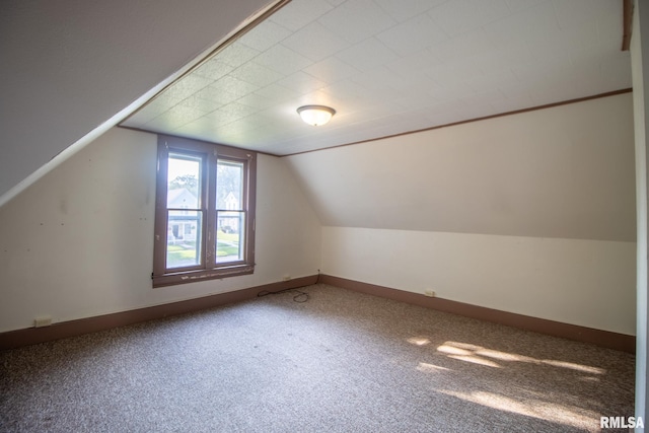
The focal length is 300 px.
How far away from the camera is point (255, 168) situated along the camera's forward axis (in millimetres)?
4766

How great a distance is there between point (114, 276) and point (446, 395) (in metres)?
3.61

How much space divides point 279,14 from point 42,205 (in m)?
3.17

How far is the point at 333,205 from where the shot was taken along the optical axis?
17.3 feet

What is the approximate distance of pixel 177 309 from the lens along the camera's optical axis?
3.94 m

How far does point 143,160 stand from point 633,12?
429cm

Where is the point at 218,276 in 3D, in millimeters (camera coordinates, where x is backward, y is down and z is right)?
(-4355, 865, -1532)

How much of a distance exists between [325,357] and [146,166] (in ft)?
10.00

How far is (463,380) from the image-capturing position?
2508 millimetres

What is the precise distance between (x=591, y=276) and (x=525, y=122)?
1928mm

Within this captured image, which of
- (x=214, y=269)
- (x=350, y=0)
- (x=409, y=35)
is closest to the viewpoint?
(x=350, y=0)

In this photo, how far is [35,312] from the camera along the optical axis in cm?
299

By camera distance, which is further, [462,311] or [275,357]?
[462,311]

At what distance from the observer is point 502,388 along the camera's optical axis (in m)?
2.39

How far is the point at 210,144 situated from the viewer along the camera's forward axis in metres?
4.23

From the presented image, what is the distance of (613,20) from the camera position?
1.53 meters

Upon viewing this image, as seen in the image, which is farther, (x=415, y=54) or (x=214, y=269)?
(x=214, y=269)

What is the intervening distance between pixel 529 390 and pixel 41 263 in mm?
4607

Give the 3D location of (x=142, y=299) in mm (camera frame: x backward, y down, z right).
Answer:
(-3666, 1012, -2215)

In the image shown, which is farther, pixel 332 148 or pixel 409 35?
pixel 332 148

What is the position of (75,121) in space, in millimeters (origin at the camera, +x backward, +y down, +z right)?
(-1194, -378, -987)

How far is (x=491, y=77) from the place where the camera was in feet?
7.06

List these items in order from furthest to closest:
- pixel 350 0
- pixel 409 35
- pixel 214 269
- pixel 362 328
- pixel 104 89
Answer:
pixel 214 269, pixel 362 328, pixel 409 35, pixel 350 0, pixel 104 89
